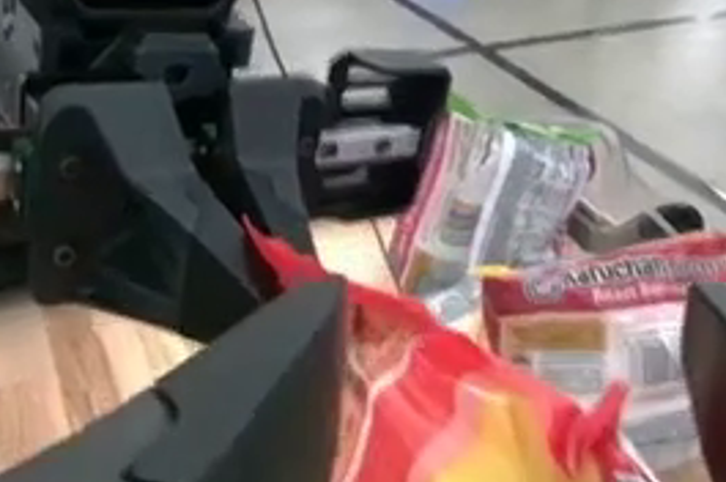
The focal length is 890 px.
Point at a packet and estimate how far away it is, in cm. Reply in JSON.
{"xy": [584, 316], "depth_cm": 36.0}
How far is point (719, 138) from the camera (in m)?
3.091
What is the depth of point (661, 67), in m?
3.700
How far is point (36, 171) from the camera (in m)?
0.200
